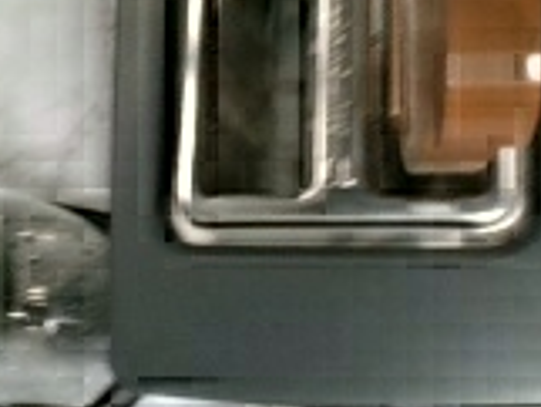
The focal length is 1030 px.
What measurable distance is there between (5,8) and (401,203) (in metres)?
0.290

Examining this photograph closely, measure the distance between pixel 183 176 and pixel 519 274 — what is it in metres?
0.098

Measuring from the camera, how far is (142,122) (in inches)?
11.69

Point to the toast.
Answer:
(485,38)

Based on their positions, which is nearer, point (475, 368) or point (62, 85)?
point (475, 368)

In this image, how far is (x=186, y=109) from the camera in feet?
0.987

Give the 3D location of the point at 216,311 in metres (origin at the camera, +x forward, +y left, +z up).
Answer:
(0.288, 0.015, -0.030)

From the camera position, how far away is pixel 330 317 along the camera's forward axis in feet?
0.926

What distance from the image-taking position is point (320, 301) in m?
0.283

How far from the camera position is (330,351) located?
28.1cm

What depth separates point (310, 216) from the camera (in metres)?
0.291

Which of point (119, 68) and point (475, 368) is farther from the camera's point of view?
point (119, 68)

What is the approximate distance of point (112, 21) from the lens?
496 mm

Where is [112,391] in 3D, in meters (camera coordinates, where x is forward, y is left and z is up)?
(0.444, 0.067, -0.080)

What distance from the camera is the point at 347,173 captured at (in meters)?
0.288

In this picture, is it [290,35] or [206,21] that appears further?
[290,35]

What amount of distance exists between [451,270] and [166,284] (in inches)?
3.11

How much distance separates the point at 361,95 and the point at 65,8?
25.4 cm
